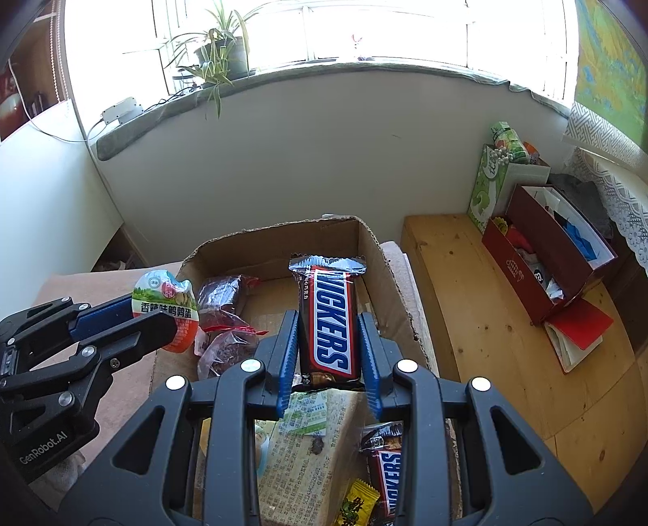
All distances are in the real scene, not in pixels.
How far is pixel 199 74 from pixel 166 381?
1.519ft

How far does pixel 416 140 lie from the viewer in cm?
54.5

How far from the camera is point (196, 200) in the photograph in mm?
634

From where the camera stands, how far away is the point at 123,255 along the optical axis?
0.726 m

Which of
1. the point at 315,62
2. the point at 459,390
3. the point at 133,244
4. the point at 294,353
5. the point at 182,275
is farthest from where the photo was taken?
the point at 315,62

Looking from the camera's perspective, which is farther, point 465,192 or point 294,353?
point 465,192

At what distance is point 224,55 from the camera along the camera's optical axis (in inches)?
12.24

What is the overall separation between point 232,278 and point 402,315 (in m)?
0.147

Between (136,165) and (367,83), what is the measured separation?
0.656m

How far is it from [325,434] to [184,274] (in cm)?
17.2

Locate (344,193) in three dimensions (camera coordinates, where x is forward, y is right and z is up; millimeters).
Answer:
(653, 50, 166)

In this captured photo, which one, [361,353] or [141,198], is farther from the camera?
[141,198]

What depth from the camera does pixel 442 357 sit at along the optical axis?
44.6 cm

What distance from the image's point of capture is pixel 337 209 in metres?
0.686

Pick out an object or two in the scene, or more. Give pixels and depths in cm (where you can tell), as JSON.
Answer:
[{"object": "cardboard box", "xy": [399, 300], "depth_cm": 15.6}, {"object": "wooden bench", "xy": [474, 308], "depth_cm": 47.2}, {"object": "potted plant", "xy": [221, 57], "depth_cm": 30.9}, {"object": "red box", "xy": [543, 257]}, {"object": "small yellow sachet", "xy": [359, 504]}, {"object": "sealed egg packet", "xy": [168, 310], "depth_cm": 10.6}]

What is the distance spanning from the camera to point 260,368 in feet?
0.248

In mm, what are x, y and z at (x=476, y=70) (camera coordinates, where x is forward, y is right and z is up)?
(902, 841, 1034)

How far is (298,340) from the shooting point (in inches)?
4.14
